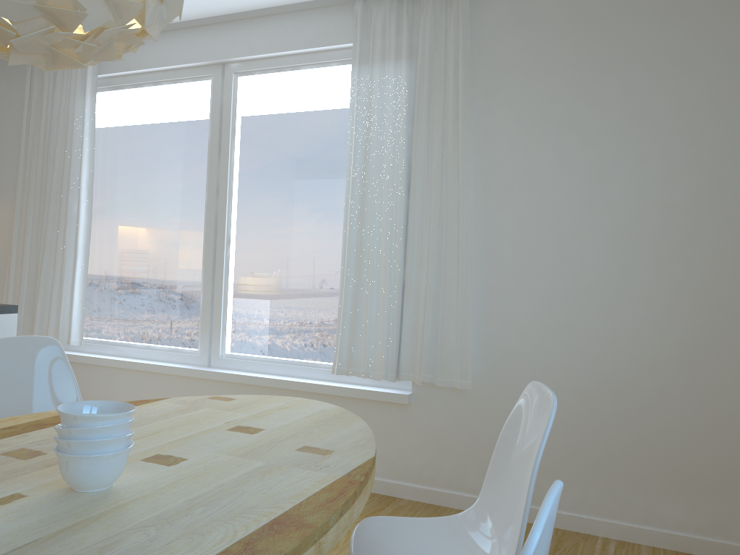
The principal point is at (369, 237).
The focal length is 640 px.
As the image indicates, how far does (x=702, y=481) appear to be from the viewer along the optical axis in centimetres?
279

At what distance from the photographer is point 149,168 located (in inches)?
170

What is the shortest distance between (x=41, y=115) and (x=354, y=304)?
2795 mm

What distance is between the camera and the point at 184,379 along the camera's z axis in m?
3.97

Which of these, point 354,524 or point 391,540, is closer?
point 391,540

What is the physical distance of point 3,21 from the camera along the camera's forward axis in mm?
1196

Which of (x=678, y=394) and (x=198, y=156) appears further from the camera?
(x=198, y=156)

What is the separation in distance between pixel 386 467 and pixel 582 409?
1.07 metres

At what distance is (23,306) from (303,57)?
2624 millimetres

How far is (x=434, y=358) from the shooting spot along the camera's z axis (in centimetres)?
321

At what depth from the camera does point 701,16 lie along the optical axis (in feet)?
9.52

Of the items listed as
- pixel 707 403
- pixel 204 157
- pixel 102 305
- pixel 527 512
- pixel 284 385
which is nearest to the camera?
pixel 527 512

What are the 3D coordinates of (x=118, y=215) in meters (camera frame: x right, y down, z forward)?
(-1.73, -0.15, 4.40)

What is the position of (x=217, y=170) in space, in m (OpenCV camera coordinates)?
(-0.96, -0.42, 4.05)

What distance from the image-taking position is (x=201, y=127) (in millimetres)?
4154

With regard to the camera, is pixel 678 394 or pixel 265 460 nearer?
pixel 265 460

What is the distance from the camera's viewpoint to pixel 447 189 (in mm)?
3283

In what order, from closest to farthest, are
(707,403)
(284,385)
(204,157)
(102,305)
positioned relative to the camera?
(707,403), (284,385), (204,157), (102,305)

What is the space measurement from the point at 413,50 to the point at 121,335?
106 inches

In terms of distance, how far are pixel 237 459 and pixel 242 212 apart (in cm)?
261

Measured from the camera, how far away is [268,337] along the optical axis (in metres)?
3.85

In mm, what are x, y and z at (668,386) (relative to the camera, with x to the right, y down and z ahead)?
(1338, 668, 2863)

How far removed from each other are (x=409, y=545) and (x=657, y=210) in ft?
6.43
